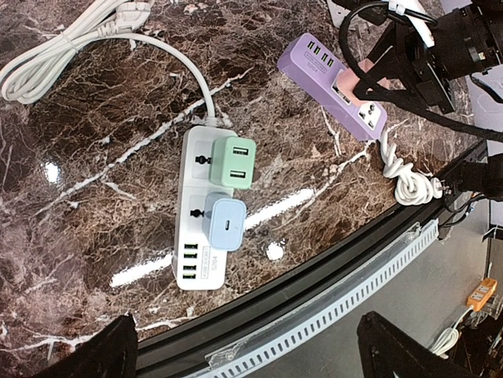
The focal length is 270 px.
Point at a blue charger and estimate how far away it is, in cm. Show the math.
Position in the image: (224, 212)
Edges: (220, 249), (227, 195)
Span in the image = sqrt((227 - 220)**2 + (249 - 195)**2) = 54 px
Real span ~ 4.4 cm
Distance from the camera = focal length * real span / span in the image = 270 * 4.4 / 54 = 22.0 cm
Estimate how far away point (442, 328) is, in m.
0.526
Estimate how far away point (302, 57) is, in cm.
26.7
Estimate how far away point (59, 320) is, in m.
0.231
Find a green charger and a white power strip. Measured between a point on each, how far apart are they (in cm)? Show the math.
Green charger: at (233, 153), depth ~ 20.6 cm
White power strip: at (200, 264), depth ~ 25.2 cm
Difference in the image plane ~ 10.5 cm
Depth difference = 25.2 - 20.6 = 4.6 cm
Distance = sqrt(difference in the image plane**2 + depth difference**2) = sqrt(10.5**2 + 4.6**2) = 11.5 cm
